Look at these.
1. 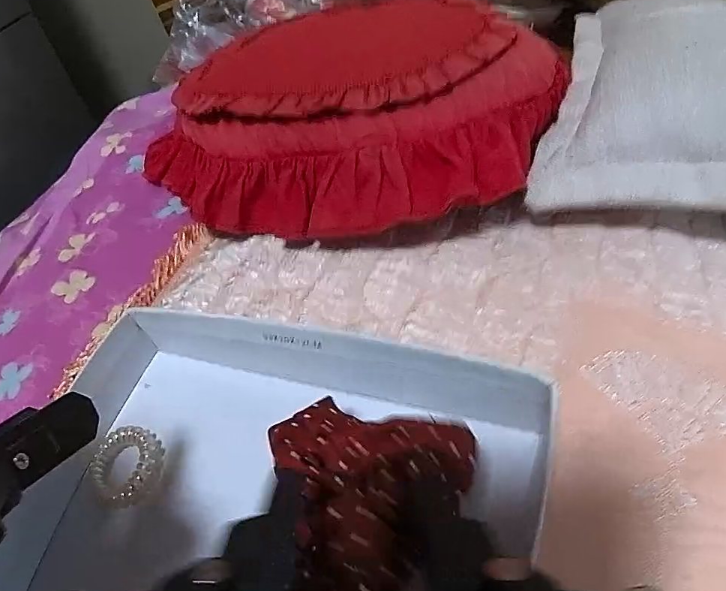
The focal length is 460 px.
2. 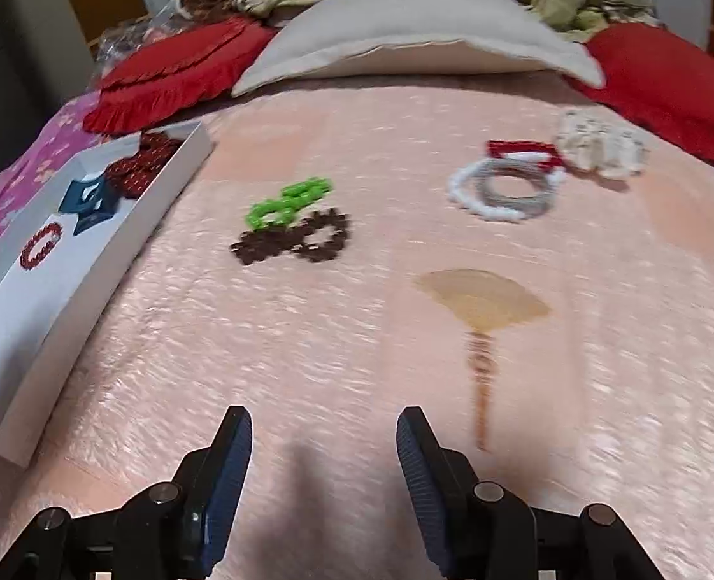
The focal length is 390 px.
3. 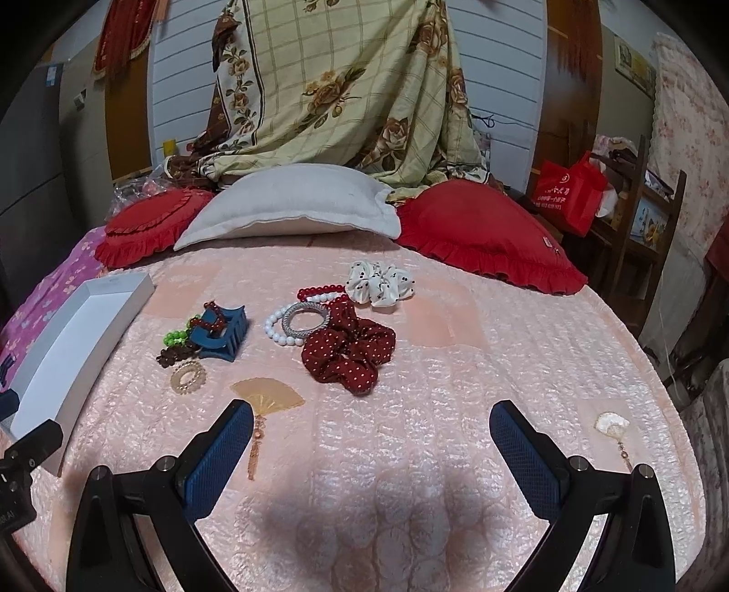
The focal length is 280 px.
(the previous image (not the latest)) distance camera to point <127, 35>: 72 cm
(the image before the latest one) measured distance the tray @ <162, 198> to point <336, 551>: 28 cm
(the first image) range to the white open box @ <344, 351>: 18 cm
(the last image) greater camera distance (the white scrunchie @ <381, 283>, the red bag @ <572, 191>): the red bag
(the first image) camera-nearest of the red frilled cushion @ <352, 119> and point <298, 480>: point <298, 480>
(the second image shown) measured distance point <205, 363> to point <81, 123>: 69 cm
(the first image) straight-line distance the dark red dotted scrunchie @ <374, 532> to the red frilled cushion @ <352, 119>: 21 cm
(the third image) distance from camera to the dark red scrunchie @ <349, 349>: 27 cm
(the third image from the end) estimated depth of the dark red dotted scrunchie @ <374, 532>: 10 cm
